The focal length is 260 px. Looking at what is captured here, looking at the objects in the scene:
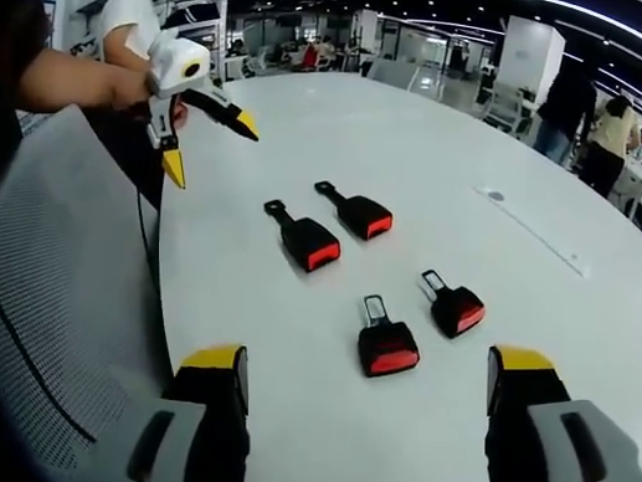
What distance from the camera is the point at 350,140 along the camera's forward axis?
0.650m

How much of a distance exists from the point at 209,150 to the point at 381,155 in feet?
1.425

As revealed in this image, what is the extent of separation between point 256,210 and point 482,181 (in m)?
0.510

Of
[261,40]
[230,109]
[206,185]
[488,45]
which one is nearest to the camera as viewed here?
[230,109]

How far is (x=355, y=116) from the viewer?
32.64 inches

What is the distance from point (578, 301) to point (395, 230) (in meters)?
0.349

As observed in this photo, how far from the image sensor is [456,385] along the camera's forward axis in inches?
8.34

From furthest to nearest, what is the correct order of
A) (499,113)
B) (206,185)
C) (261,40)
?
(261,40) → (499,113) → (206,185)

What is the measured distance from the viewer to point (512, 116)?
218.1cm

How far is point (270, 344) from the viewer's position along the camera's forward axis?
9.97 inches

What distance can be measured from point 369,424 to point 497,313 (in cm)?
21.3

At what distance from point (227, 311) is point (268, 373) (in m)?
0.088

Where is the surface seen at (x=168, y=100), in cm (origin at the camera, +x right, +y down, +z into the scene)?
(-20.6, -18.0, 26.6)

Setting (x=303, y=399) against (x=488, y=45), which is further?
(x=488, y=45)

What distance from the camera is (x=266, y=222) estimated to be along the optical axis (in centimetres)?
39.6

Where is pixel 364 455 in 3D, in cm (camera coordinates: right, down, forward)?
(3.0, 18.5, 17.0)

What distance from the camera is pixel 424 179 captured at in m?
0.516

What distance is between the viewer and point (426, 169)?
554 millimetres

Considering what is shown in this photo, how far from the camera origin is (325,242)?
0.317 metres

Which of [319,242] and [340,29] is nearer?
[319,242]

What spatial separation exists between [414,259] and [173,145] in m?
0.355

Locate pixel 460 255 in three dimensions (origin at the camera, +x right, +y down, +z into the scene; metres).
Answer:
(0.205, 0.022, 0.352)

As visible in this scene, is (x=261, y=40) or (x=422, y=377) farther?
(x=261, y=40)
